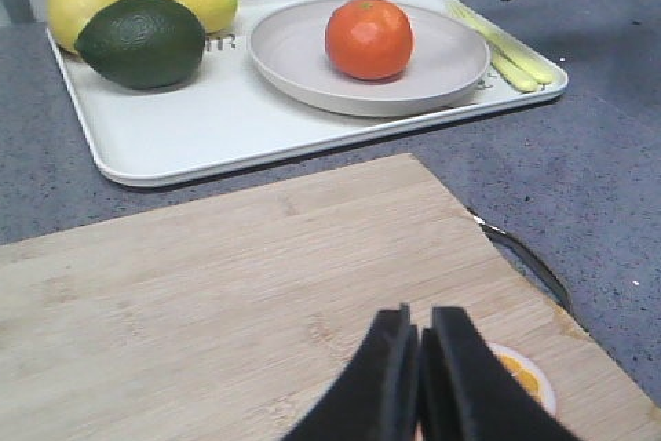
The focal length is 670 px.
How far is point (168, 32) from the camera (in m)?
0.482
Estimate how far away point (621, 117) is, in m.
0.560
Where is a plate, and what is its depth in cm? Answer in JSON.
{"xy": [444, 70], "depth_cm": 59.2}
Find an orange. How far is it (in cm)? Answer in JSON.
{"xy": [368, 36], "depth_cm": 51.9}
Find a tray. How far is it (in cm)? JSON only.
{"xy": [221, 123], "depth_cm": 48.6}
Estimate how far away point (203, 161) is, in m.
0.447
